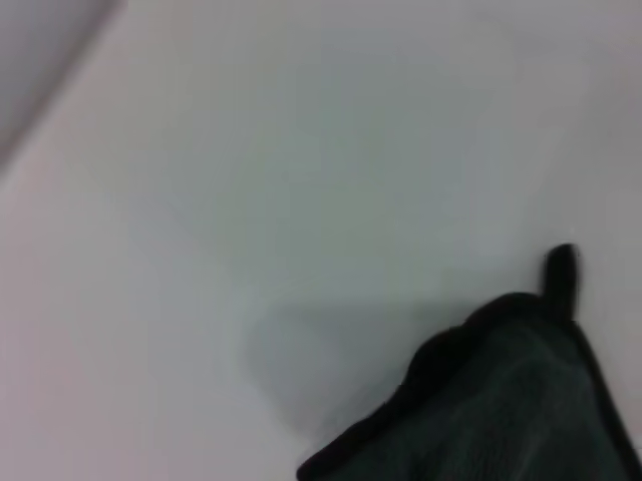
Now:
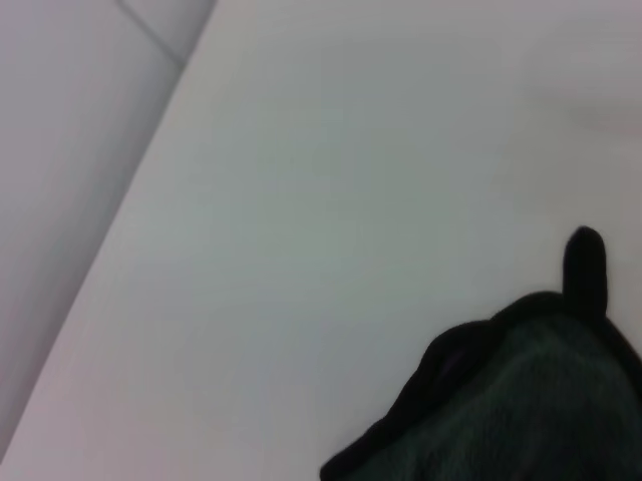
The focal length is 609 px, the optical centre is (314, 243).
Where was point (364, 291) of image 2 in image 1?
[490, 47]
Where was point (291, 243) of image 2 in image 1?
out of view
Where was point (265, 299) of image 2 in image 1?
[386, 32]
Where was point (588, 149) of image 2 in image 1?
out of view
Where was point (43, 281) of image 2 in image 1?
out of view
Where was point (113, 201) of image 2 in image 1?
out of view
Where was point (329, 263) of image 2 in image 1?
[460, 15]
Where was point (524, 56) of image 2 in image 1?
out of view
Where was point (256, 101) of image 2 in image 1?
out of view
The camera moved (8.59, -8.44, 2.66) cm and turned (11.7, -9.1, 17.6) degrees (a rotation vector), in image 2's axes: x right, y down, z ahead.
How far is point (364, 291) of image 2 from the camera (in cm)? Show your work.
Match in image 1: (490, 47)
Lens distortion: small
Without the rotation = (490, 47) rotated by (-11.7, 9.1, -17.6) degrees = (536, 111)
Disparity in y = 111 - 291 = -180 px
Pixels from centre = 111 - 243 = -132 px
Depth = (focal length * move down - pixels from centre * move ahead) / disparity = (609 * (-8.44) - (-132) * 2.66) / (-180) = (-5139.96 - (-351.12)) / (-180) = -4788.84 / (-180) = 26.6 cm
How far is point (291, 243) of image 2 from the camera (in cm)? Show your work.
Match in image 1: out of view, so can't triangulate
Depth: about 30.1 cm
